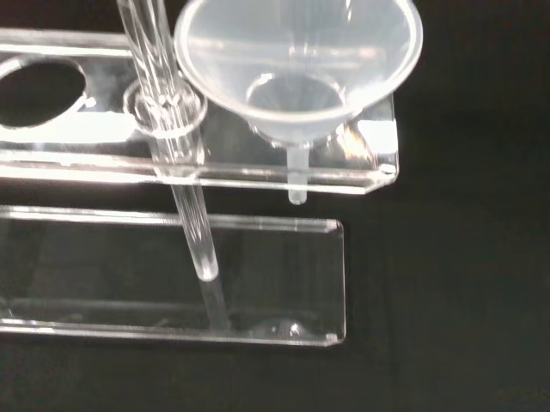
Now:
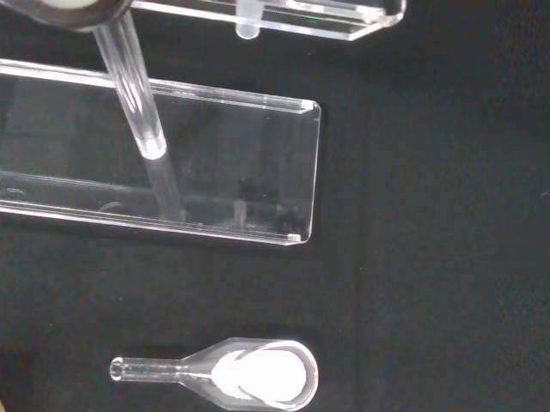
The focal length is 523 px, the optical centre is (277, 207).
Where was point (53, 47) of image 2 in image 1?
[121, 195]
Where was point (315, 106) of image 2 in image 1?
[338, 224]
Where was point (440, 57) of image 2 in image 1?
[437, 175]
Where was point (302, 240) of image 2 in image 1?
[339, 340]
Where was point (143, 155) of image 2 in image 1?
[200, 277]
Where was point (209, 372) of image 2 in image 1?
out of view
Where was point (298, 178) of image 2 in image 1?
[329, 286]
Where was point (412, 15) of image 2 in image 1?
[409, 143]
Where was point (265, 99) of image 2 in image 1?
[296, 222]
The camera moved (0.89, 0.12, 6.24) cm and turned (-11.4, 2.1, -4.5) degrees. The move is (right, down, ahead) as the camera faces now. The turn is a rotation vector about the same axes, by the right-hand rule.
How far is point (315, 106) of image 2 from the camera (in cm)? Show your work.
In image 1: (338, 224)
Lens distortion: small
Corrected for the turn = (338, 224) rotated by (11.4, -2.1, 4.5) degrees = (322, 123)
Parallax in y = 123 − 106 = 17 px
Pixels from centre = 123 − 207 = -84 px
Depth = (focal length × move down − pixels from centre × move ahead) ÷ parallax = (523 × 0.12 − (-84) × 6.24) ÷ 17 = (62.76 − (-524.16)) ÷ 17 = 586.92 ÷ 17 = 34.5 cm
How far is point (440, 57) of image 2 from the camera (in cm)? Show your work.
In image 1: (437, 175)
Lens distortion: small
Corrected for the turn = (437, 175) rotated by (11.4, -2.1, 4.5) degrees = (427, 81)
Parallax in y = 81 − 57 = 24 px
Pixels from centre = 81 − 207 = -126 px
Depth = (focal length × move down − pixels from centre × move ahead) ÷ parallax = (523 × 0.12 − (-126) × 6.24) ÷ 24 = (62.76 − (-786.24)) ÷ 24 = 849 ÷ 24 = 35.4 cm
